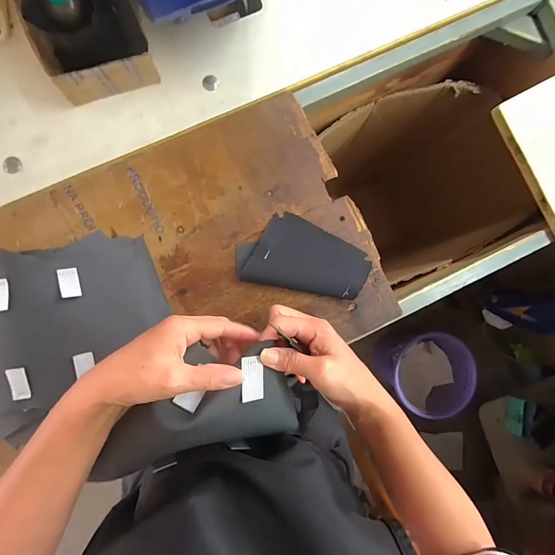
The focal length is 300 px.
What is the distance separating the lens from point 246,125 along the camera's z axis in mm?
467

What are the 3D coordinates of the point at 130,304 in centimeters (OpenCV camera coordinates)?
(-20.1, 3.6, 41.0)

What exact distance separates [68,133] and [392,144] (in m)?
0.913

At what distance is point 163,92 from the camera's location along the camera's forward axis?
459 mm

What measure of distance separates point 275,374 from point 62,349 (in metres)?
0.268

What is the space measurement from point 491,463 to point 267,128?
1422mm

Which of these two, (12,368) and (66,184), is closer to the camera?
(12,368)

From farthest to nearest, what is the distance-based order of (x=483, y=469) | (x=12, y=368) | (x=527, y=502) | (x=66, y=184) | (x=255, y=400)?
(x=483, y=469), (x=527, y=502), (x=66, y=184), (x=12, y=368), (x=255, y=400)

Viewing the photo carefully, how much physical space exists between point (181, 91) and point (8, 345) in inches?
16.36

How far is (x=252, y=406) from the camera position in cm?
25.0

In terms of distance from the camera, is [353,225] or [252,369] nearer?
[252,369]

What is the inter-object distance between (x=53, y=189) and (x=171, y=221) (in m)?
0.173

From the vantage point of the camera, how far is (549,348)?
1.217m

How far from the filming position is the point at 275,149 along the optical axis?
471 mm

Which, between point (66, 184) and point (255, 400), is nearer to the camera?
point (255, 400)

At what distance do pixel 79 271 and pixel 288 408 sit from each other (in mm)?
300

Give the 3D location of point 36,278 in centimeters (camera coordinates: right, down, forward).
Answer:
(-28.2, 0.1, 35.0)

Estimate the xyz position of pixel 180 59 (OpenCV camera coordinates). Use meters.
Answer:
(-0.150, -0.338, 0.464)

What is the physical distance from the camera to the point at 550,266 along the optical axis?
0.831 meters

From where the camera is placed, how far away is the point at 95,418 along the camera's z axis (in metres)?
0.223

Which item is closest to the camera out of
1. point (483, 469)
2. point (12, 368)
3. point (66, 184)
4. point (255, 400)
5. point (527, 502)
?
point (255, 400)

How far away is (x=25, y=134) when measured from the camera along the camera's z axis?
44.0 centimetres

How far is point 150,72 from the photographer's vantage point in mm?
427
